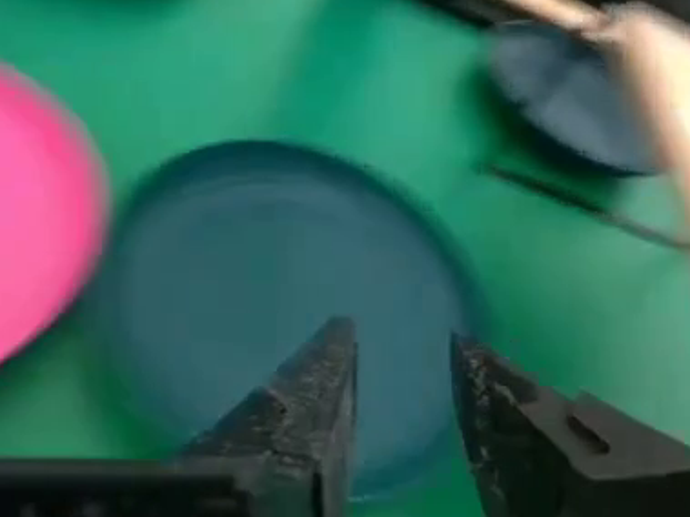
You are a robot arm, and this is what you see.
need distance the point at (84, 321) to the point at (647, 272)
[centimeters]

around 39.1 centimeters

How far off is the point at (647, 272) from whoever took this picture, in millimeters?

around 446 millimeters

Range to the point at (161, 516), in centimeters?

around 3.7 centimeters

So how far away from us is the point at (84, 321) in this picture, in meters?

around 0.259 meters

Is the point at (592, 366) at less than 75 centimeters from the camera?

yes

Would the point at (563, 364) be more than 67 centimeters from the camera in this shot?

no

